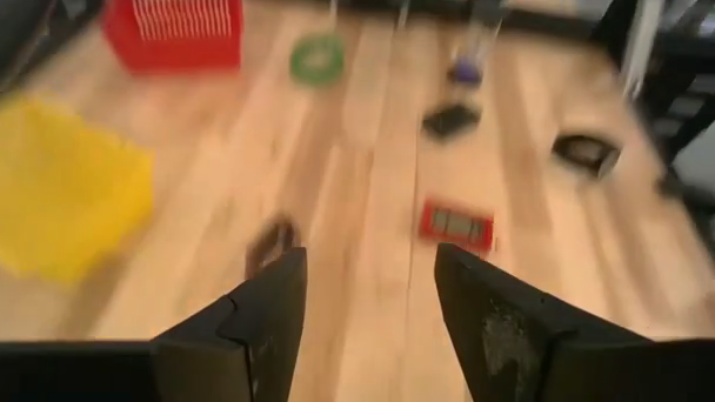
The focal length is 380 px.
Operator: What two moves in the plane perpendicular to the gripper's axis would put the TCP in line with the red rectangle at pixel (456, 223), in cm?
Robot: You'd move 9.2 centimetres right and 8.5 centimetres down.
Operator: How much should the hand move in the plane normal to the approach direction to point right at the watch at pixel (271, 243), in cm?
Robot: You'd move 7.0 centimetres left and 9.4 centimetres down.
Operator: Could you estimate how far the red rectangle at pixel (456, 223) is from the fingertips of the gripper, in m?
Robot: Close to 0.247 metres.
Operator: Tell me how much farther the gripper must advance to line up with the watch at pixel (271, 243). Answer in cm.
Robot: Looks like 19.2 centimetres.
